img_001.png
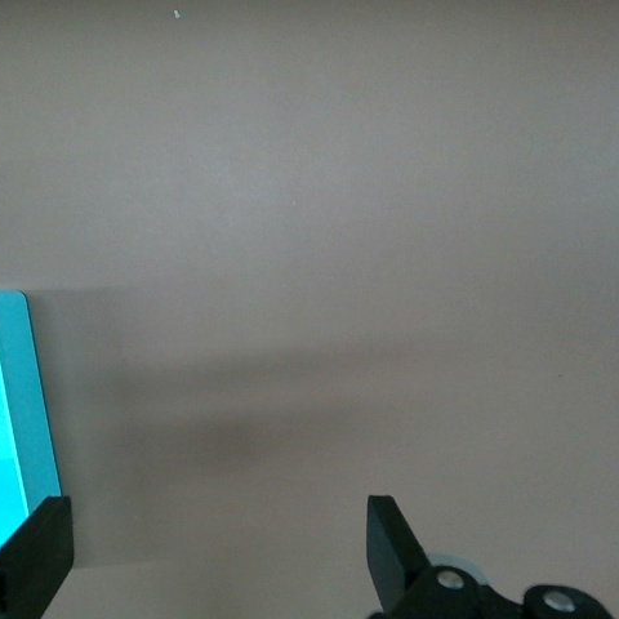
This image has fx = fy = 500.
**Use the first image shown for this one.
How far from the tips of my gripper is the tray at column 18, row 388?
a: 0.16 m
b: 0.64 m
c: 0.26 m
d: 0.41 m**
d

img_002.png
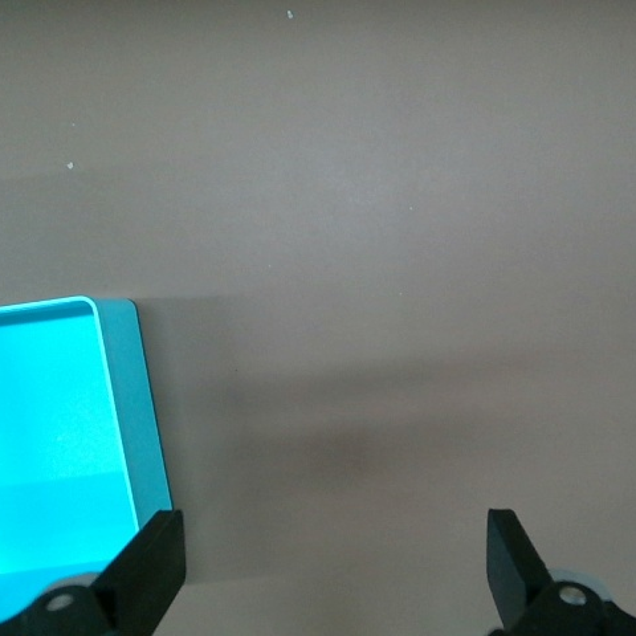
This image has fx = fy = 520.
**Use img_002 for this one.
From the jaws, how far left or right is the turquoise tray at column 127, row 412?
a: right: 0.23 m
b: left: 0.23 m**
b

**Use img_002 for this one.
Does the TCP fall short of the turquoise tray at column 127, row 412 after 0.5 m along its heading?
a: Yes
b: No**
b

